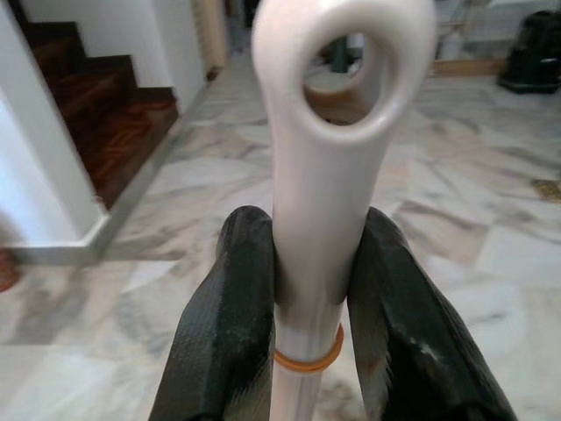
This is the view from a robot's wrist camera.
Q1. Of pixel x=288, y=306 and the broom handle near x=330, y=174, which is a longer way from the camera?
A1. Pixel x=288, y=306 sits farther back.

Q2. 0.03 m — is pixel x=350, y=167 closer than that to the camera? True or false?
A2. False.

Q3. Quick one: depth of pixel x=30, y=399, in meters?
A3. Looks like 0.824 m.

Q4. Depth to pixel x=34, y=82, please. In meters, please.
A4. Roughly 0.903 m from the viewpoint.

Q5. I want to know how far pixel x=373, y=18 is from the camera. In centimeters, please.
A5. Roughly 7.0 cm from the viewpoint.

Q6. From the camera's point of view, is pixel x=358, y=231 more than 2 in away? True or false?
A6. True.

